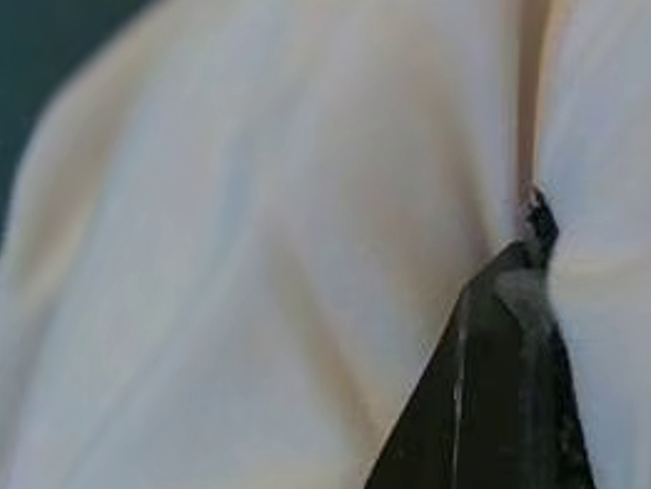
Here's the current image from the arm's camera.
[request] Which of these is closer to the viewer: the point at [377, 400] or the point at [517, 450]? Use a full sentence.
[reply] Between the point at [377, 400] and the point at [517, 450], the one that comes first in depth is the point at [517, 450].
[request] Determine whether the point at [482, 215] is located at a distance greater than 4.4 cm from the camera. Return a boolean.
[reply] true
[request] Check whether the point at [592, 475] lies at a greater depth than the point at [213, 462]. Return a boolean.
[reply] false
[request] need distance the point at [517, 450] to the point at [482, 215]
Use a full sentence.
[reply] Measured in 3D, the distance from the point at [517, 450] to the point at [482, 215] is 3.9 cm.
[request] How far is the point at [213, 462] to the point at [592, 475]? Use a full sentence.
[reply] From the point at [213, 462] to the point at [592, 475] it is 5.4 cm.
[request] Not the pixel distance, the real one: how far is the point at [430, 163] from the point at [377, 400]? Use a full sentence.
[reply] The point at [430, 163] and the point at [377, 400] sit about 2.7 cm from each other.
